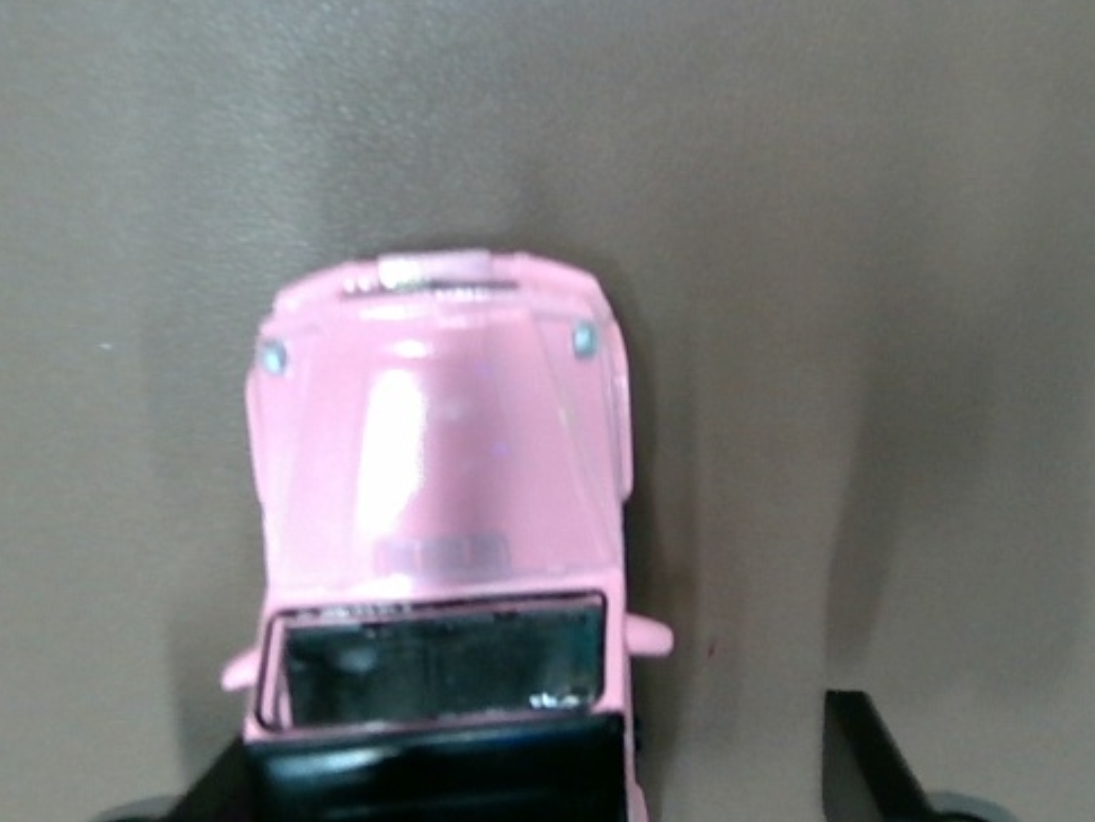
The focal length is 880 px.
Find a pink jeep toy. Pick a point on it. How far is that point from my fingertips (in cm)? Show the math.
Where the fingertips would meet: at (571, 709), depth ≈ 16.4 cm
Pink jeep toy: at (435, 672), depth ≈ 12.2 cm
Ahead = object depth - fingertip depth = 12.2 - 16.4 = -4.2 cm
Right of the fingertips ≈ -1.6 cm
Down from the fingertips ≈ -2.1 cm
Total distance = √(ahead² + right² + down²) = √((-4.2)² + (-1.6)² + (-2.1)²) = 5.0 cm
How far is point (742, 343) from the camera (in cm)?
14.1
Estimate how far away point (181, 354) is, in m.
0.135
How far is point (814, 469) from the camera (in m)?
0.146
